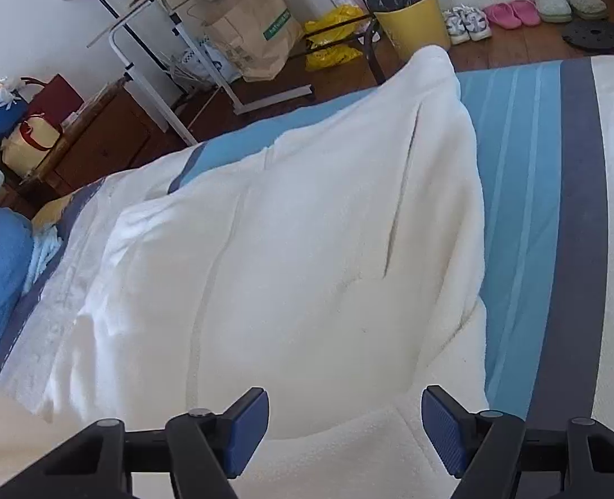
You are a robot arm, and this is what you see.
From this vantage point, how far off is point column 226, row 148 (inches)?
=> Roughly 22.2 in.
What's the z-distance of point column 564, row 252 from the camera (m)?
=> Close to 0.218 m.
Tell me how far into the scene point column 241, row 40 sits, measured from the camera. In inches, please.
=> Approximately 52.5 in.
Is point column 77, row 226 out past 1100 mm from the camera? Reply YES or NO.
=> NO
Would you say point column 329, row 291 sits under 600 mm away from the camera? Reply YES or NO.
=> YES
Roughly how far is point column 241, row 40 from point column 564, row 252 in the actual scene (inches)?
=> approx 54.8 in
